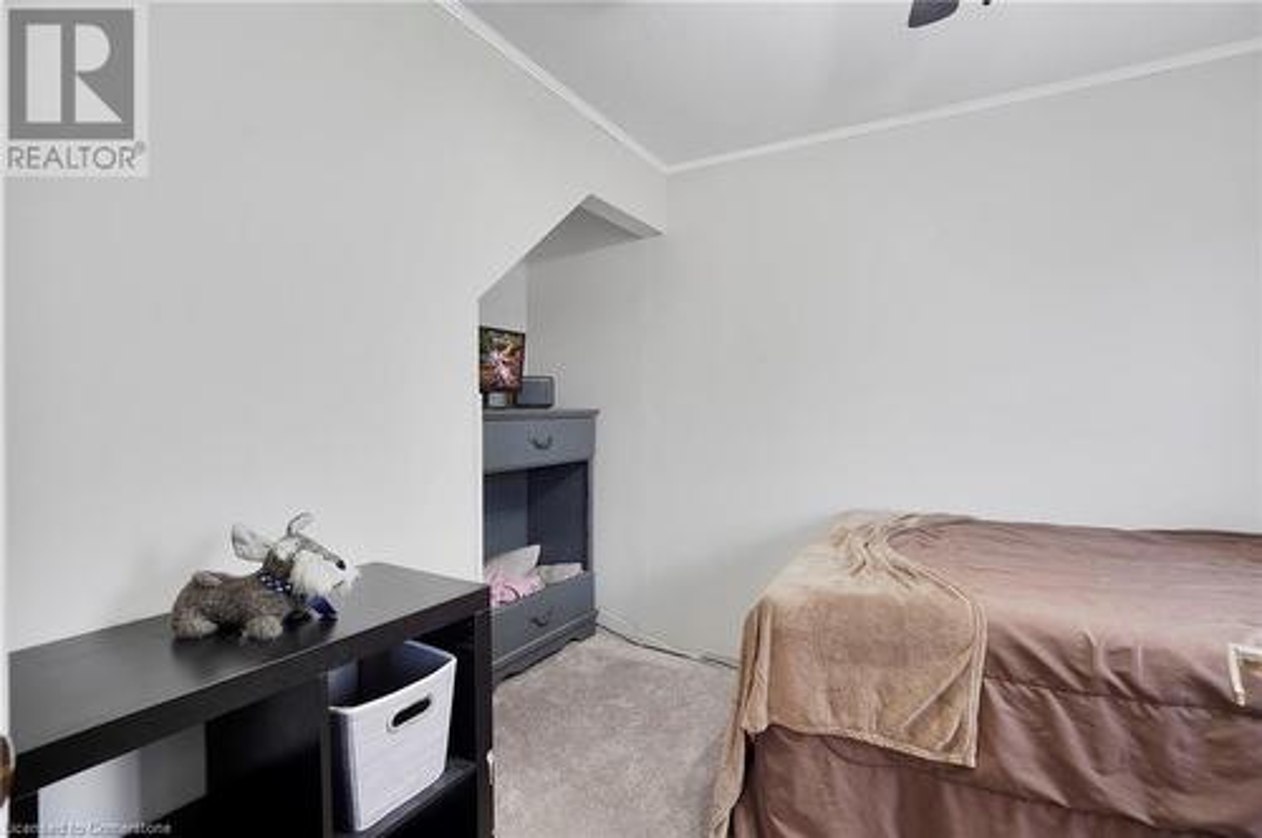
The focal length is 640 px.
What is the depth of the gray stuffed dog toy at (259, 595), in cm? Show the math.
Opposite edges: (172, 606), (356, 572)
Real span ≈ 32.2 cm
Apparent span = sqrt((356 - 172)^2 + (606 - 572)^2) = 187 px
Depth = focal length * real span / apparent span = 640 * 32.2 / 187 = 110.2 cm
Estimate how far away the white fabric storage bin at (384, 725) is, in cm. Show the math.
Opposite edges: (390, 649), (390, 814)
Real span ≈ 30.0 cm
Apparent span = 814 - 649 = 165 px
Depth = focal length * real span / apparent span = 640 * 30.0 / 165 = 116.4 cm
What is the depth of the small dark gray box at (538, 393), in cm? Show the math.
Opposite edges: (517, 392), (555, 392)
Real span ≈ 16.0 cm
Apparent span = 555 - 517 = 38 px
Depth = focal length * real span / apparent span = 640 * 16.0 / 38 = 269.5 cm
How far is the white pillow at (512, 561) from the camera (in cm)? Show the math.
Opposite edges: (484, 571), (540, 556)
Real span ≈ 23.3 cm
Apparent span = sqrt((540 - 484)^2 + (571 - 556)^2) = 58 px
Depth = focal length * real span / apparent span = 640 * 23.3 / 58 = 257.1 cm
